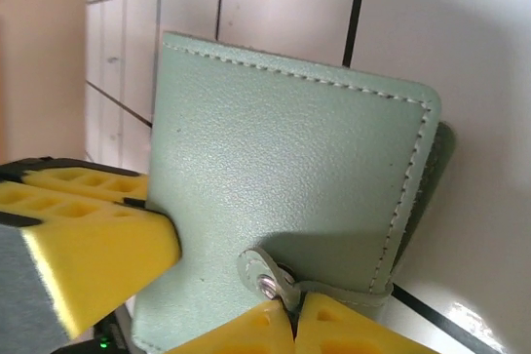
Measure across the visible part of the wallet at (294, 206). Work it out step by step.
True size: about 7.9 cm
Endpoints: (148, 191), (418, 219)
Apparent size = sqrt((418 - 148)^2 + (219 - 191)^2) = 271 px
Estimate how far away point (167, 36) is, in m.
0.098
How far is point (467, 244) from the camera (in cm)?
9.4
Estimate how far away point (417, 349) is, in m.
0.066
